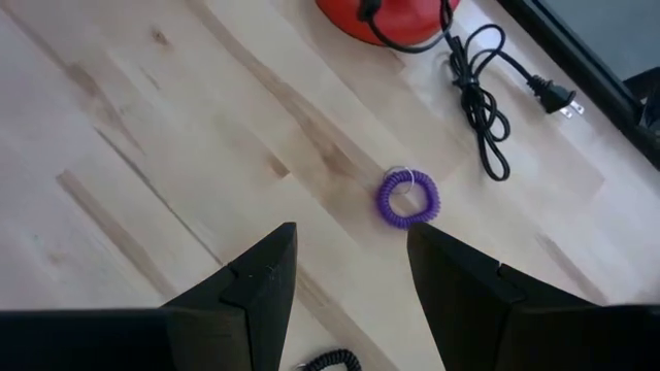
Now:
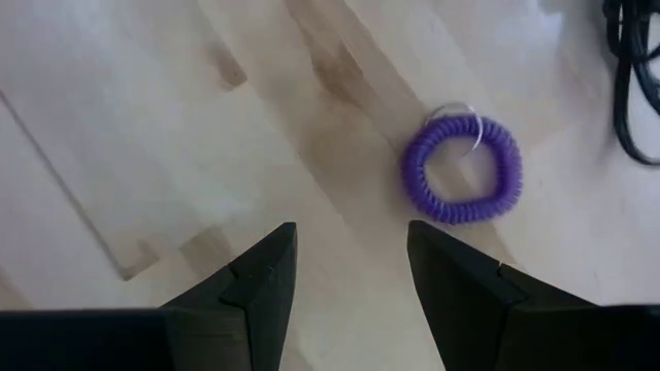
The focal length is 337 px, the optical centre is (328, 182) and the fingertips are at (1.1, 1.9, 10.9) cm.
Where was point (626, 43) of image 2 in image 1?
[476, 122]
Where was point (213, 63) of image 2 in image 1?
[270, 166]
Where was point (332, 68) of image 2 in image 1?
[331, 157]
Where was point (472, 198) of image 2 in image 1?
[416, 213]
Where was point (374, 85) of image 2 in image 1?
[355, 162]
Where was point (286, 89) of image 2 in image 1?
[309, 173]
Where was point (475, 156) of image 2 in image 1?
[414, 191]
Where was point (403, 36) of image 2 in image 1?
[365, 134]
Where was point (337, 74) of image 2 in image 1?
[334, 160]
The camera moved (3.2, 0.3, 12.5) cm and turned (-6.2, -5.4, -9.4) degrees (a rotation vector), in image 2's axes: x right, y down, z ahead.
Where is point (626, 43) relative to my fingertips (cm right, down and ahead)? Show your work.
Same point in image 1: (476, 122)
Lens distortion: small
Without the rotation = (476, 122) rotated by (6.2, 5.4, 9.4) degrees = (531, 109)
Shift in x = 531 - 626 = -95 px
Pixels from centre = 531 - 328 = 203 px
Depth = (focal length * move right - pixels from centre * move ahead) / shift = (337 * 3.2 - 203 * 12.5) / (-95) = (1078.4 - 2537.5) / (-95) = -1459.1 / (-95) = 15.4 cm
Right of the camera ~ 13.8 cm
Down from the camera ~ -6.4 cm
From the fingertips = (right, down, depth) - fingertips = (13.8, -6.4, 15.4) - (1.1, 1.9, 10.9) = (12.7, -8.3, 4.5) cm
Between the fingers? no
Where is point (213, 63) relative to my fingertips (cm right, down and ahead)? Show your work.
Same point in image 1: (270, 166)
Lens distortion: small
Without the rotation = (270, 166) rotated by (6.2, 5.4, 9.4) degrees = (308, 123)
Shift in x = 308 - 213 = 95 px
Pixels from centre = 308 - 328 = -20 px
Depth = (focal length * move right - pixels from centre * move ahead) / shift = (337 * 3.2 - (-20) * 12.5) / 95 = (1078.4 - (-250)) / 95 = 1328.4 / 95 = 14.0 cm
Right of the camera = (x - centre x) * depth / focal length = (213 - 328) * 14.0 / 337 = -4.8 cm
Down from the camera = (y - centre y) * depth / focal length = (63 - 182) * 14.0 / 337 = -4.9 cm
From the fingertips = (right, down, depth) - fingertips = (-4.8, -4.9, 14.0) - (1.1, 1.9, 10.9) = (-5.9, -6.8, 3.1) cm
Between the fingers? no
